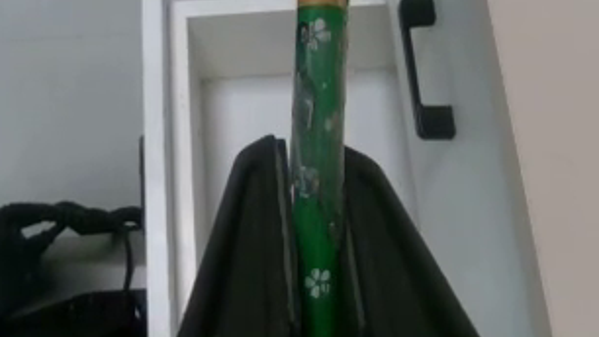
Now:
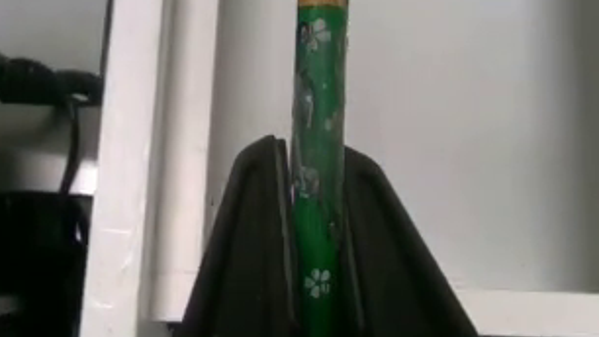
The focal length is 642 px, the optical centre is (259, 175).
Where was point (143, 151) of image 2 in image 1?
[164, 288]
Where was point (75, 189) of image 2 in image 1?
[133, 286]
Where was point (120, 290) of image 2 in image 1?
out of view
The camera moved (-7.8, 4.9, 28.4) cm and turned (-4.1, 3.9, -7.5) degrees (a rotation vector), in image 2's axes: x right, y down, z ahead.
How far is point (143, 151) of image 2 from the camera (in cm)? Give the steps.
In image 1: (164, 288)
Lens distortion: small
With the camera's turn undone = (164, 288) rotated by (4.1, -3.9, 7.5) degrees = (109, 226)
Shift in y = 226 - 151 = 75 px
Pixels from centre = 226 - 175 = 51 px
Depth = (focal length * move down - pixels from centre * move ahead) / shift = (642 * 4.9 - 51 * 28.4) / 75 = (3145.8 - 1448.4) / 75 = 1697.4 / 75 = 22.6 cm
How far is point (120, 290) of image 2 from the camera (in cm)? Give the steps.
In image 1: out of view, so can't triangulate
Depth by eye ≈ 20.8 cm
